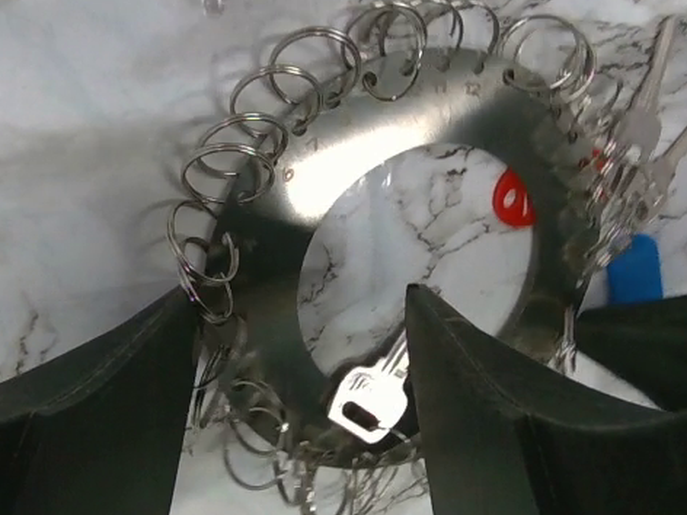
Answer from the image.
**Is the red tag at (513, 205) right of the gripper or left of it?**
right

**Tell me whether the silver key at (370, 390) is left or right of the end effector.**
right

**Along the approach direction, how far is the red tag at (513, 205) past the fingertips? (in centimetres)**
4.4 cm

